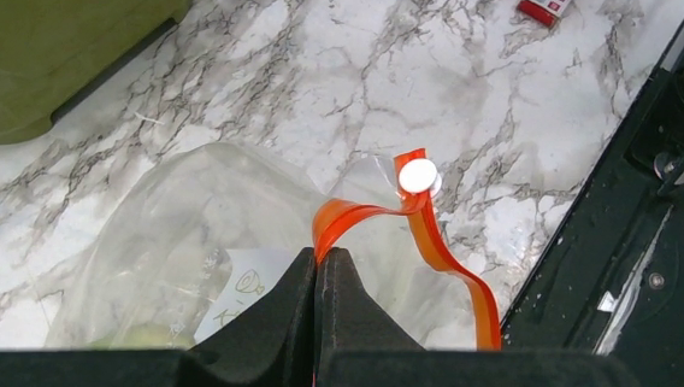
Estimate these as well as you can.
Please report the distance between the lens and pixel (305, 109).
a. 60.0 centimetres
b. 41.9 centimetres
b
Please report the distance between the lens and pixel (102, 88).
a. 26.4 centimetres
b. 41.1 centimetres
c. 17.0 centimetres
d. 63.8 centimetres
b
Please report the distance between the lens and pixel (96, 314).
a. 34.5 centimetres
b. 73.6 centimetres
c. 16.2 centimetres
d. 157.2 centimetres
a
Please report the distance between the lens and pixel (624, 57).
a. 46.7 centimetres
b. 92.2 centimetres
a
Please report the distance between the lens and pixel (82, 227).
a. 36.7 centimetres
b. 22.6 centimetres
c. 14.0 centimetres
a
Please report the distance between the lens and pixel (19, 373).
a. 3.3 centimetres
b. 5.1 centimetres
a
